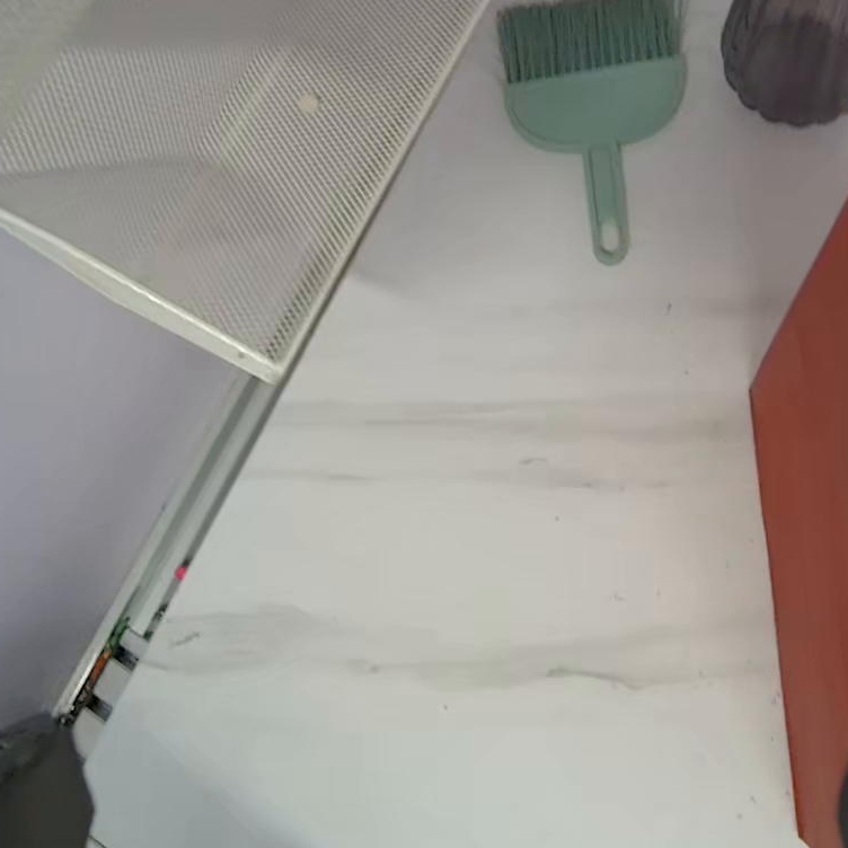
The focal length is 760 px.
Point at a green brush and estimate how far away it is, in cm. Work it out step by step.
Position in the image: (589, 53)
Endpoints: (522, 135), (671, 117)
Size in the image = sqrt((671 - 522)^2 + (135 - 117)^2) = 150 px
Real size ≈ 9.9 cm
Depth = focal length * real size / size in the image = 760 * 9.9 / 150 = 50.2 cm
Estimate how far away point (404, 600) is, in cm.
43.4
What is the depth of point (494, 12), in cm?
55.4
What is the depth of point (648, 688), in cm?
39.7
